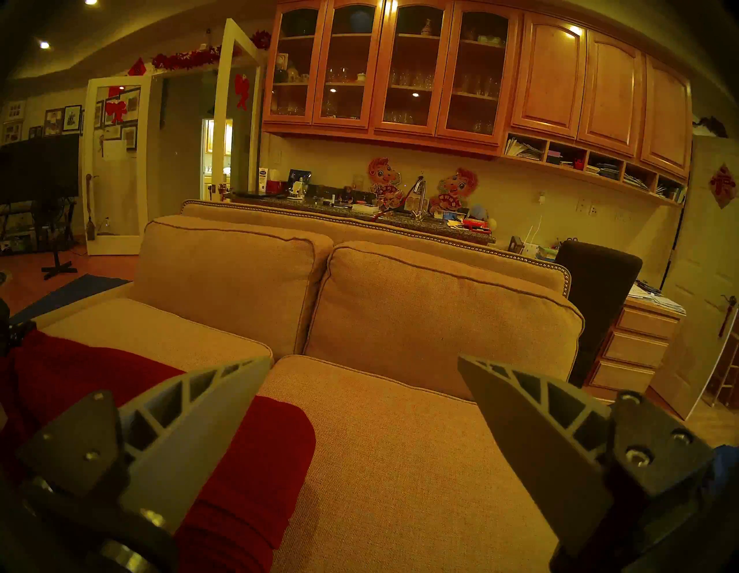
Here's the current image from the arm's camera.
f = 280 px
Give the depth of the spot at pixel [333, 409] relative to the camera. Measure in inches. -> About 19.1 in.
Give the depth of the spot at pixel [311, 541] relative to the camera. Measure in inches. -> About 10.5 in.
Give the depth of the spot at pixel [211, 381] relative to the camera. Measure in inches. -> About 3.2 in.
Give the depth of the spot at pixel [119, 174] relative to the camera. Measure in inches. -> About 108.0 in.
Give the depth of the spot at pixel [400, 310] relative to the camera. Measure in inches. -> About 25.0 in.
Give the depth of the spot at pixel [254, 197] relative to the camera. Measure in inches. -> About 71.5 in.
